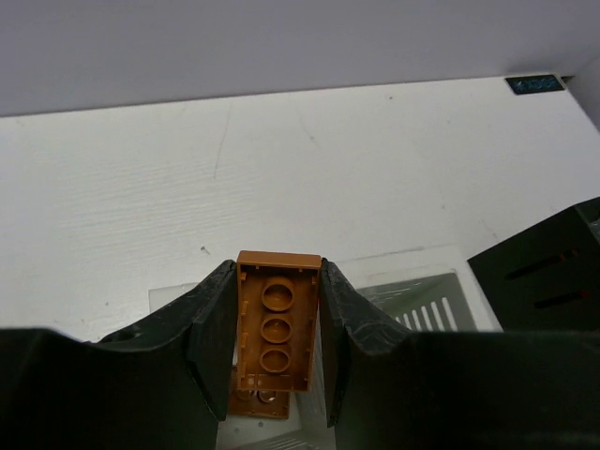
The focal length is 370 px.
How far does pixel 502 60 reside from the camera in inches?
19.77

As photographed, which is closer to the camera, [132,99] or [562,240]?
[562,240]

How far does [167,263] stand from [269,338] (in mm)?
201

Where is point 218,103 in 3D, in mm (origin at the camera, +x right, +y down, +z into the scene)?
(-80, -135, 397)

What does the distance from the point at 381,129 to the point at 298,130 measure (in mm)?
103

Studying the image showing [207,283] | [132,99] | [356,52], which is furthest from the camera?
[356,52]

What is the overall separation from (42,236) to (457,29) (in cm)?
47.7

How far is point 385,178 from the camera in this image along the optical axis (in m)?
0.409

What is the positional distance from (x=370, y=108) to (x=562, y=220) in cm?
24.5

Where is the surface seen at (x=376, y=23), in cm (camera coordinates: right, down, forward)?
(8.6, -21.0, 37.4)

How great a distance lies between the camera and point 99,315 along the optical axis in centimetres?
28.9

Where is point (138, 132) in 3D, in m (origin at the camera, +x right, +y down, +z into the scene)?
(-0.153, -0.095, 0.361)

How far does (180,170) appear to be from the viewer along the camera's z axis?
0.356 m

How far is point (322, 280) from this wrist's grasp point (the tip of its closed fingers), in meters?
0.030

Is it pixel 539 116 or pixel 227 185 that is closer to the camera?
pixel 227 185

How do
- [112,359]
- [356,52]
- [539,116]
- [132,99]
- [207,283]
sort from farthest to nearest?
[539,116] → [356,52] → [132,99] → [207,283] → [112,359]

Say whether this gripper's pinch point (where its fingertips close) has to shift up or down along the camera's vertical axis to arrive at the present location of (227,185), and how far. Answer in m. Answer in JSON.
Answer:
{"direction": "up", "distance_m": 0.059}

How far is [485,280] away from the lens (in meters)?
0.372

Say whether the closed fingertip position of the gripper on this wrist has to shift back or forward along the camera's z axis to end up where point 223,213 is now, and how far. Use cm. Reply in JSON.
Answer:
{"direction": "forward", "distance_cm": 19.8}

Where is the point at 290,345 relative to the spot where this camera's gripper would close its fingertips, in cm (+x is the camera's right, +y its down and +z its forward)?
(0.4, 3.0, -0.2)

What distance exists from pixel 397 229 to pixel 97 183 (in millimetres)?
296

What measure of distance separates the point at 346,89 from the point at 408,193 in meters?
0.152

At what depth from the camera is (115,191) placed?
333mm

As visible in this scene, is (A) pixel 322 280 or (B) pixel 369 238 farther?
(B) pixel 369 238

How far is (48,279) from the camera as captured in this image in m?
0.291

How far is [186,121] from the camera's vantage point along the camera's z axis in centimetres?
37.9

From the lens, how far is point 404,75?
468 millimetres
